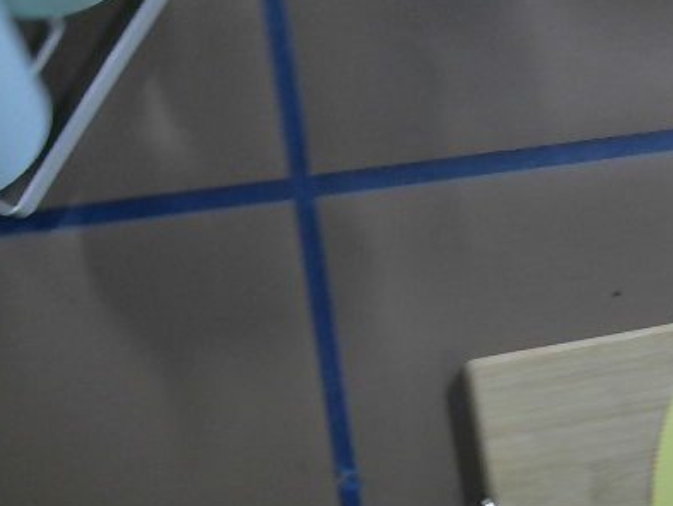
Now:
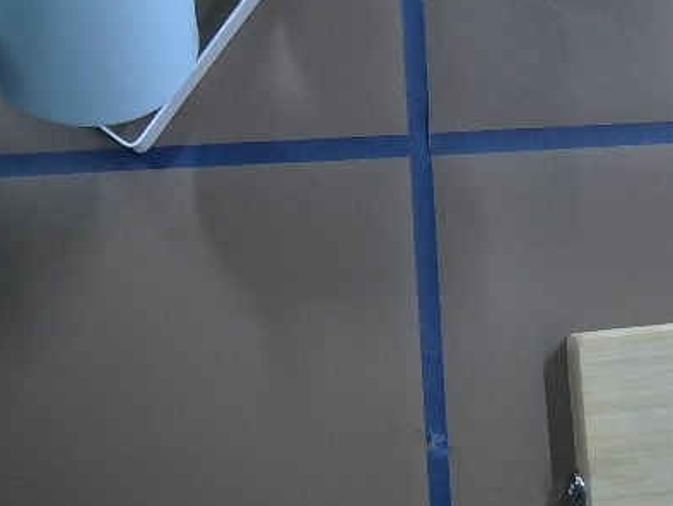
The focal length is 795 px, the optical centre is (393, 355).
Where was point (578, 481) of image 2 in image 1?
[487, 505]
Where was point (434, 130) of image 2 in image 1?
[315, 172]
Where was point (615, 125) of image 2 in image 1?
[494, 152]
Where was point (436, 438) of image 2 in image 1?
[345, 472]
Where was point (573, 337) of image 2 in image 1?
[467, 365]
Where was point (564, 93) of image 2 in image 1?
[441, 125]
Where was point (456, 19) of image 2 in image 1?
[328, 61]
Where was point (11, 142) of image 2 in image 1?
out of view
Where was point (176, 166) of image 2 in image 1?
[62, 227]
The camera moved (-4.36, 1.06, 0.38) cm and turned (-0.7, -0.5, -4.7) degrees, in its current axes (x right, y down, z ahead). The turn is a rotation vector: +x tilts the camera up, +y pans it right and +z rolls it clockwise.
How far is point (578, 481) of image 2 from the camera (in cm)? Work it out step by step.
Match in image 1: (487, 505)
Lens distortion: small
Corrected for the turn = (487, 505) rotated by (0.7, 0.5, 4.7) degrees = (482, 503)
Disparity in x = 482 - 578 = -96 px
Pixels from centre = 482 - 393 = 89 px
Depth = (focal length * move right - pixels from centre * move ahead) / disparity = (795 * (-4.36) - 89 * 0.38) / (-96) = (-3466.2 - 33.82) / (-96) = -3500.02 / (-96) = 36.5 cm
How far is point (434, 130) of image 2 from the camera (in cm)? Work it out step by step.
Match in image 1: (315, 172)
Lens distortion: small
Corrected for the turn = (315, 172) rotated by (0.7, 0.5, 4.7) degrees = (337, 156)
Disparity in x = 337 - 434 = -97 px
Pixels from centre = 337 - 393 = -56 px
Depth = (focal length * move right - pixels from centre * move ahead) / disparity = (795 * (-4.36) - (-56) * 0.38) / (-97) = (-3466.2 - (-21.28)) / (-97) = -3444.92 / (-97) = 35.5 cm
